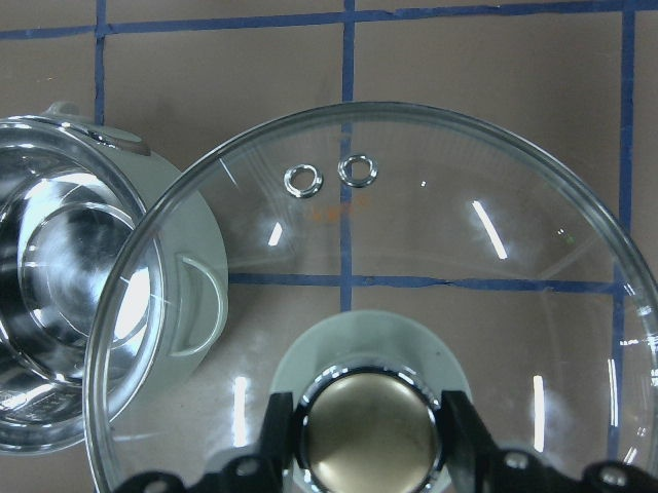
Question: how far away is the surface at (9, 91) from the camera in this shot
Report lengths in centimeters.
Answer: 47.5 centimeters.

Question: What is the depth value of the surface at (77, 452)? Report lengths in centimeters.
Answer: 47.7 centimeters.

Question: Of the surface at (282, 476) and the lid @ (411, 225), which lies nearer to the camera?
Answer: The surface at (282, 476).

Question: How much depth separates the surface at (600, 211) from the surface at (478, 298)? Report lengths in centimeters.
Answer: 22.5 centimeters.

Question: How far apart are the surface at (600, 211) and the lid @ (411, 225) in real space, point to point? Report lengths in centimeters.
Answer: 21.8 centimeters.

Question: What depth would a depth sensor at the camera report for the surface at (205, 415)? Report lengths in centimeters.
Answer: 45.6 centimeters.

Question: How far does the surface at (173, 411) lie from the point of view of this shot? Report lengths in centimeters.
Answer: 45.9 centimeters.

